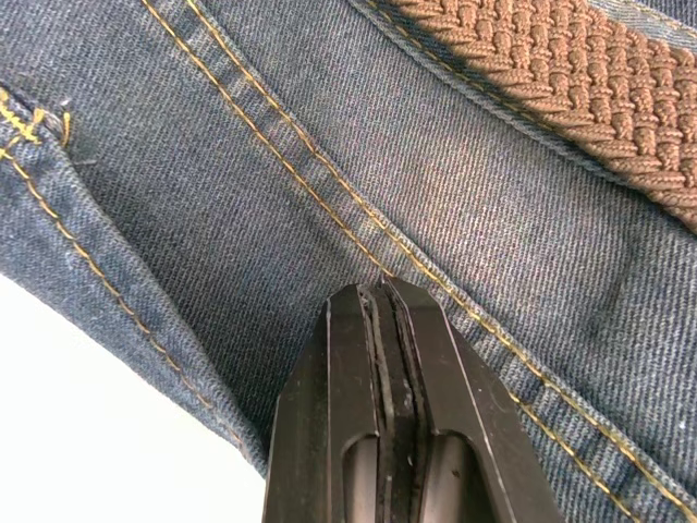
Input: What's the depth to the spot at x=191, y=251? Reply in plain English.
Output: The spot at x=191, y=251 has a depth from the camera of 0.094 m.
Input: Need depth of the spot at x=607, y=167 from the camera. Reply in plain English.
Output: The spot at x=607, y=167 has a depth from the camera of 0.096 m.
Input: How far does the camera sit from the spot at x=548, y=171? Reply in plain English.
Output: Judging by eye, the spot at x=548, y=171 is 0.103 m from the camera.
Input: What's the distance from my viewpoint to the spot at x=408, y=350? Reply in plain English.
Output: The depth at the spot at x=408, y=350 is 0.068 m.
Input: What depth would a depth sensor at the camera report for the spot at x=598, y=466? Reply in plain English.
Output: In camera coordinates, the spot at x=598, y=466 has a depth of 0.081 m.
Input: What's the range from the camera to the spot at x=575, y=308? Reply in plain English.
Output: The distance between the camera and the spot at x=575, y=308 comes out to 0.093 m.
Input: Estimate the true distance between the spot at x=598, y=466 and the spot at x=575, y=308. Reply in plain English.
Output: The Euclidean distance from the spot at x=598, y=466 to the spot at x=575, y=308 measures 0.031 m.
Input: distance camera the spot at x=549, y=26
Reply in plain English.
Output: Judging by eye, the spot at x=549, y=26 is 0.100 m from the camera.
